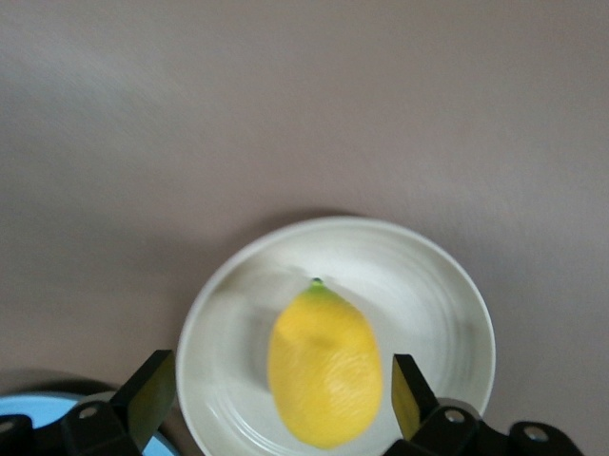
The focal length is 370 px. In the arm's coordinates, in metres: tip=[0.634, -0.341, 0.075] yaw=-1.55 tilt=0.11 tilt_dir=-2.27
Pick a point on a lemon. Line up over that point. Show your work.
Lemon: at (324, 367)
Going straight down, the gripper lands at: (283, 345)
Error right in the image ≈ 0.021 m
Error up in the image ≈ -0.008 m
Image right, in the arm's axes = (cos(yaw), sin(yaw)) = (cos(-1.55), sin(-1.55)) = (0.021, -1.000)
Image up, in the arm's axes = (-sin(yaw), cos(yaw)) = (1.000, 0.021)
Move = error right × image right + error up × image up = 0.021 × (0.021, -1.000) + (-0.008) × (1.000, 0.021) = (-0.008, -0.021) m
Target = tip + move = (0.634, -0.341) + (-0.008, -0.021) = (0.626, -0.362) m
Length of the move = √((-0.008)² + (-0.021)²) = 0.022 m
Lined up before moving (within 0.02 m)? 0.022 ≥ 0.02, so no
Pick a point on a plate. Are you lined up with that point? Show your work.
Plate: at (447, 305)
Going straight down, the gripper lands at: (283, 345)
Error right in the image ≈ 0.105 m
Error up in the image ≈ 0.003 m
Image right, in the arm's axes = (cos(yaw), sin(yaw)) = (cos(-1.55), sin(-1.55)) = (0.021, -1.000)
Image up, in the arm's axes = (-sin(yaw), cos(yaw)) = (1.000, 0.021)
Move = error right × image right + error up × image up = 0.105 × (0.021, -1.000) + 0.003 × (1.000, 0.021) = (0.005, -0.105) m
Target = tip + move = (0.634, -0.341) + (0.005, -0.105) = (0.639, -0.446) m
Length of the move = √(0.005² + (-0.105)²) = 0.105 m
Lined up (within 0.02 m)? 0.105 ≥ 0.02, so no
